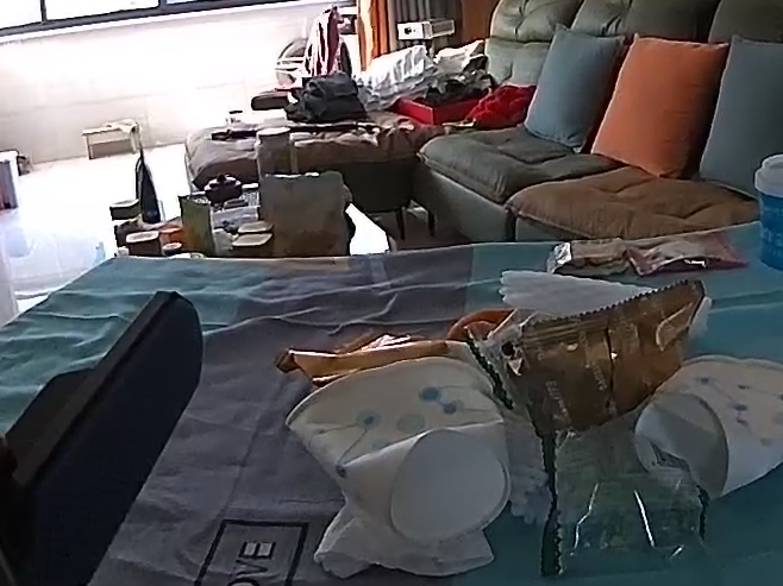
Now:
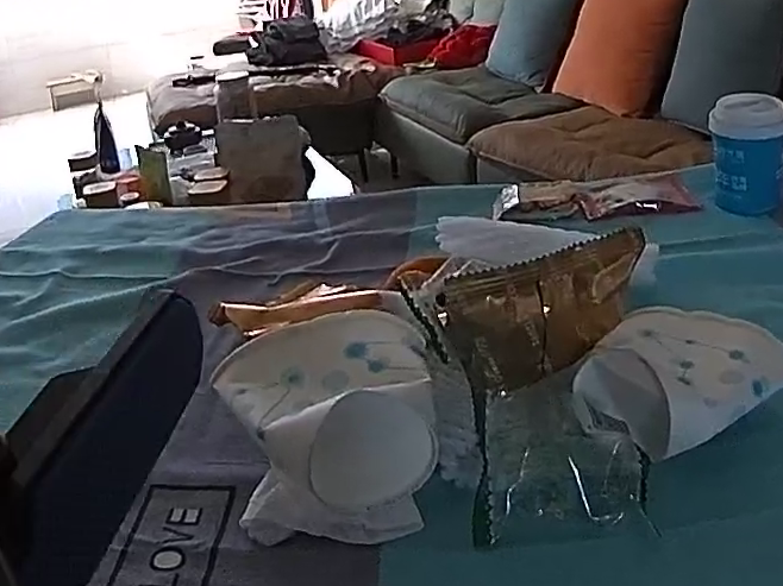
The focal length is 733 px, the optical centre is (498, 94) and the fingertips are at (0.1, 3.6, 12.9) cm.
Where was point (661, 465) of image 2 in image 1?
[718, 500]
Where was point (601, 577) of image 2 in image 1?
out of view
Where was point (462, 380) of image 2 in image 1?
[527, 424]
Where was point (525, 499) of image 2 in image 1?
[591, 532]
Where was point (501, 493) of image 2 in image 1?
[570, 527]
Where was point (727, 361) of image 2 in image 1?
[779, 404]
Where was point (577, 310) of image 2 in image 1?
[641, 357]
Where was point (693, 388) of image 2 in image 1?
[749, 428]
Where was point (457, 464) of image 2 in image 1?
[526, 500]
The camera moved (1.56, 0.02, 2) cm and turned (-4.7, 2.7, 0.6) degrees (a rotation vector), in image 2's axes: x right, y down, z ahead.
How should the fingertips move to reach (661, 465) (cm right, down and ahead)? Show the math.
Match in image 1: (718, 500)
Lens distortion: too large to triangulate
Depth ≈ 25.6 cm
Right of the camera ≈ 6.4 cm
Down from the camera ≈ 14.6 cm
From the fingertips = (right, down, depth) − fingertips = (6.4, 14.6, 25.6) − (0.1, 3.6, 12.9) = (6.3, 11.0, 12.7) cm
Between the fingers? no
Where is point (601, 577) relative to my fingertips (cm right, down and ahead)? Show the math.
Match in image 1: out of view, so can't triangulate
Depth ≈ 20.2 cm
Right of the camera ≈ 3.4 cm
Down from the camera ≈ 16.0 cm
From the fingertips = (right, down, depth) − fingertips = (3.4, 16.0, 20.2) − (0.1, 3.6, 12.9) = (3.3, 12.4, 7.3) cm
Between the fingers? no
